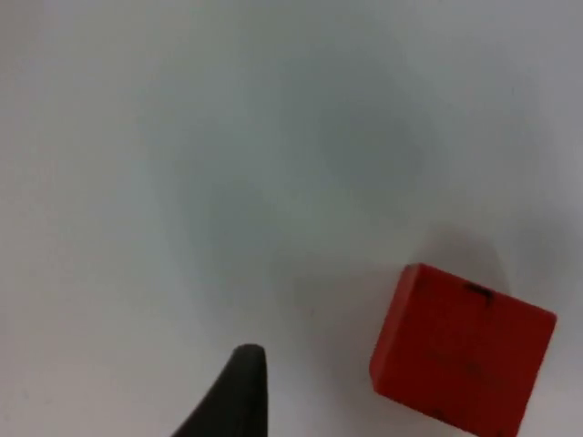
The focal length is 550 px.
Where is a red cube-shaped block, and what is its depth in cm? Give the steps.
Position in the image: (460, 351)
Opposite edges: (434, 418), (484, 287)
Span in the image = sqrt((484 - 434)^2 + (418 - 287)^2) = 140 px
Physical span: about 5.0 cm
Depth = focal length * physical span / span in the image = 550 * 5.0 / 140 = 19.6 cm
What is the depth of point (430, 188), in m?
0.254
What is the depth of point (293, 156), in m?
0.263
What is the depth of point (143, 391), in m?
0.258
